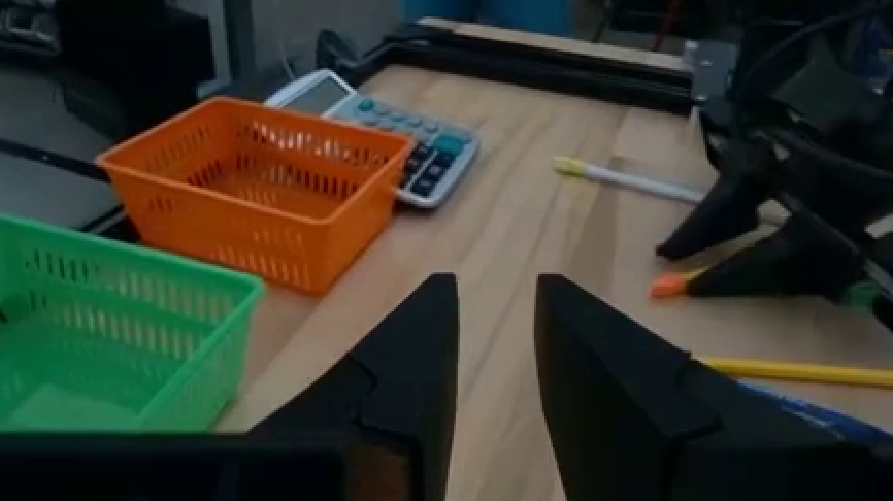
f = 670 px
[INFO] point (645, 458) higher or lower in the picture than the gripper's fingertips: lower
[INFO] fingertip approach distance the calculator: 0.417 m
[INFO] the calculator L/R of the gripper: left
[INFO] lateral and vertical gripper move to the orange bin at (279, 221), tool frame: 0.095 m left, 0.073 m down
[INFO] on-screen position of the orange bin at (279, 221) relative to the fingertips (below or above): above
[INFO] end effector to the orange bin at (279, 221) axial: 0.217 m
